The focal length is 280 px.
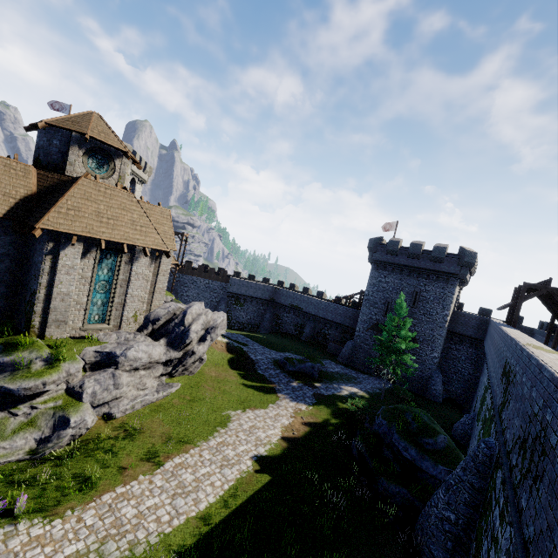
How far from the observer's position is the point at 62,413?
1306 cm

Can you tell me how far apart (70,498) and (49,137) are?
19267mm

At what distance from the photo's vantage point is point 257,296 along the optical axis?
4912 centimetres

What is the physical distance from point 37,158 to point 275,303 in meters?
36.9

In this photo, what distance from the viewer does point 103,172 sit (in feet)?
62.2

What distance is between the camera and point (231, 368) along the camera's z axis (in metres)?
26.2

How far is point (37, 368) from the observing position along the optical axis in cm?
1292

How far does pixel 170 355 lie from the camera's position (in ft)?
61.1

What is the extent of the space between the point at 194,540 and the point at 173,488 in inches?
97.0

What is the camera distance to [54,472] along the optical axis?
1180 cm

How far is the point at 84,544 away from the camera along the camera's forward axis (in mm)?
9562

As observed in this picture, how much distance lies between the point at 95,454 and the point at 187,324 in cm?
876

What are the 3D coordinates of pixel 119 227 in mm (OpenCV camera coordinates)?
(-9588, -3126, 16812)

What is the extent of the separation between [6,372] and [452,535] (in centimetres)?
2037

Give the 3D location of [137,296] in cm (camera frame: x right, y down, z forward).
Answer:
(-930, 112, 1831)

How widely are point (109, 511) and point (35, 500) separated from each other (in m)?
2.74

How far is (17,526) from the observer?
31.5ft

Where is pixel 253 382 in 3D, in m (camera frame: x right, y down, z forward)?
(-2.30, 9.22, 24.91)

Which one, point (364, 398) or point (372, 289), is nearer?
point (364, 398)

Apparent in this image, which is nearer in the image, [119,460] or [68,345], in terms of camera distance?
[119,460]

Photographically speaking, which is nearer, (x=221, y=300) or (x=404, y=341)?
(x=404, y=341)

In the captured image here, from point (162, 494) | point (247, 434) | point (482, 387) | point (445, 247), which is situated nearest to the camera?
point (162, 494)

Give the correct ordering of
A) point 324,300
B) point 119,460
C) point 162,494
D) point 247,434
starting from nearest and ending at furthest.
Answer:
1. point 162,494
2. point 119,460
3. point 247,434
4. point 324,300
